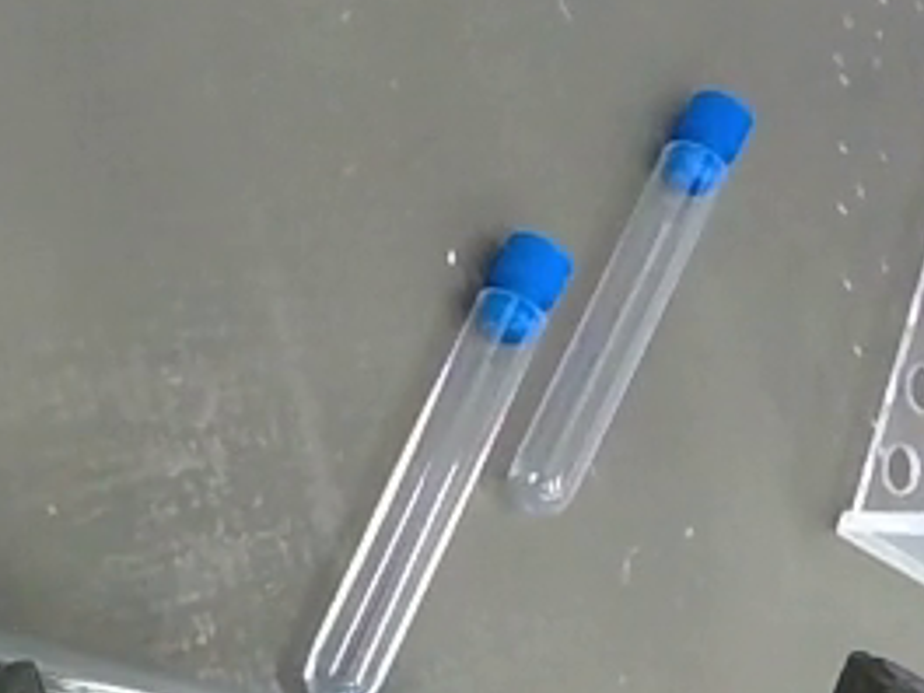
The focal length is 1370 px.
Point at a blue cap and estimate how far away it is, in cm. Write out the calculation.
Position in the image: (712, 124)
Opposite edges: (674, 187), (734, 97)
Size in pixels = sqrt((734 - 674)^2 + (187 - 97)^2) = 108 px
Real size ≈ 2.0 cm
Distance from the camera = focal length * real size / size in pixels = 1370 * 2.0 / 108 = 25.4 cm
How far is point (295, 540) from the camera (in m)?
0.22
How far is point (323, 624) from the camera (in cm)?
22.6
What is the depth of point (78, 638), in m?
0.21
